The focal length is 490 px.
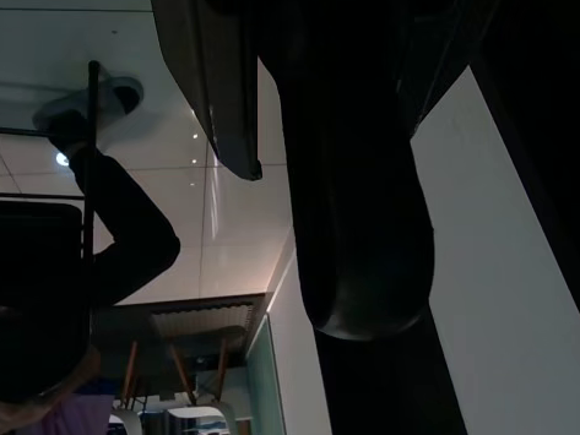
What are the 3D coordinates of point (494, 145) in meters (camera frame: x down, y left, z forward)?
(-0.084, -0.237, 0.580)

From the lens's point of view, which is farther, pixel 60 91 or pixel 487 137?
pixel 60 91

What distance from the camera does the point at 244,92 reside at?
7.4 cm

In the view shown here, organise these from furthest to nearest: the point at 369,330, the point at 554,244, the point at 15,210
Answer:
the point at 15,210 > the point at 554,244 > the point at 369,330

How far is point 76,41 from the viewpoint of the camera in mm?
817

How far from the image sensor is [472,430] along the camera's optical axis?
632 millimetres

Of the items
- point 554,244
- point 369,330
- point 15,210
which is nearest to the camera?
point 369,330

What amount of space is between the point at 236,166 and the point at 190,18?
0.110 ft

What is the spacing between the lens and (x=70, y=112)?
891 millimetres

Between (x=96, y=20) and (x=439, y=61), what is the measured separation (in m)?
0.863

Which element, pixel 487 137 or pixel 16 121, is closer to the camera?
pixel 487 137

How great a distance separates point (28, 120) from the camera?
917 mm

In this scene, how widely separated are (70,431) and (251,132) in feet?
2.768

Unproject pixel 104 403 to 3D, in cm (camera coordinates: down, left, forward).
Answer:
(31.7, 31.5, 79.5)

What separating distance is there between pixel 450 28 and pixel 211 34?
3.3 cm

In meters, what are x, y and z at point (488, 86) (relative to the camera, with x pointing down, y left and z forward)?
(-0.154, -0.232, 0.586)

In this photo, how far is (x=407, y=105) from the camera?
8.0 cm

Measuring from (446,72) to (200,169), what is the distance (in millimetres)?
1111

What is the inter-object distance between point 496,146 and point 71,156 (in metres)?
0.708

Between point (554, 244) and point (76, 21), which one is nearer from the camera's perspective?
point (554, 244)

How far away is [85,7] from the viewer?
779mm

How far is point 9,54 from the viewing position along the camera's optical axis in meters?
0.811

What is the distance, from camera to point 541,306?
1.694 ft
